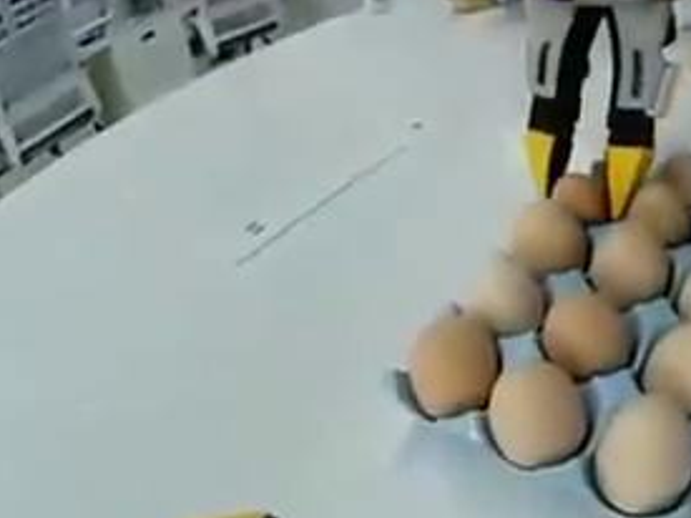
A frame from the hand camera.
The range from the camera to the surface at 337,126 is 22.6 inches.
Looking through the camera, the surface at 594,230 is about 10.8 inches away.
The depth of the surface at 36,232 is 23.9 inches.
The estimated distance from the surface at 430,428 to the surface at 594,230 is 5.6 inches.
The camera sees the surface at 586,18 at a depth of 10.4 inches.
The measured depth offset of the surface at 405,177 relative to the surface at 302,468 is 7.7 inches.
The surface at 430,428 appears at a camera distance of 9.6 inches.
